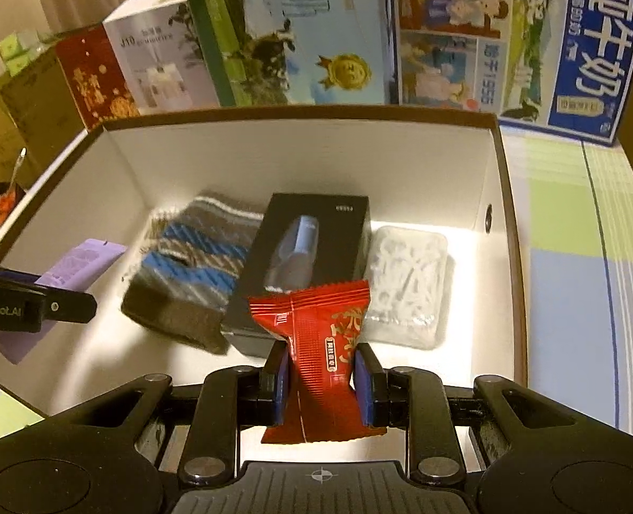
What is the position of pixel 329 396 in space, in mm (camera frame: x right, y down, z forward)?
(4, 46, 127)

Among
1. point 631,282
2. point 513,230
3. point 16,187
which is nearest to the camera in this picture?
point 513,230

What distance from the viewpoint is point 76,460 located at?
5.1 centimetres

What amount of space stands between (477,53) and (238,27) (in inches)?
10.19

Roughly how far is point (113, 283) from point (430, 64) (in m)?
0.404

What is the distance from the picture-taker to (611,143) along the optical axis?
0.367 m

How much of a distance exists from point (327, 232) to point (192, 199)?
0.163 m

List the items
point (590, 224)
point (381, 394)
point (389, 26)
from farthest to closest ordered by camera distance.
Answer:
point (389, 26) > point (590, 224) > point (381, 394)

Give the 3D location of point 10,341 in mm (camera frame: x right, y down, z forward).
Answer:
(-156, 43, 155)

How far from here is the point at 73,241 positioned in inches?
12.21

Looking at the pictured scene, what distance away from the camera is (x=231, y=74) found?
42.4cm

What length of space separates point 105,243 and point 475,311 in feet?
0.873

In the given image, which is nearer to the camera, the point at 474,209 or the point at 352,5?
the point at 474,209

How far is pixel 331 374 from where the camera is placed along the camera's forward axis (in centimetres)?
12.9

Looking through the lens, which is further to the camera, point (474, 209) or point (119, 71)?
point (119, 71)

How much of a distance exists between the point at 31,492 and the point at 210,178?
328 mm

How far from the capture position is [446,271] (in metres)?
0.299

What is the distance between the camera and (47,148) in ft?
3.272

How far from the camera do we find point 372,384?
10.1cm

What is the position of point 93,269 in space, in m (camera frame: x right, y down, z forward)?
(-0.142, 0.008, 0.226)

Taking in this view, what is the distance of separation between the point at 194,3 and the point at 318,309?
383 mm

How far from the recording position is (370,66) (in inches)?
15.15

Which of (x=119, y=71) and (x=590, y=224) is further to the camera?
(x=119, y=71)
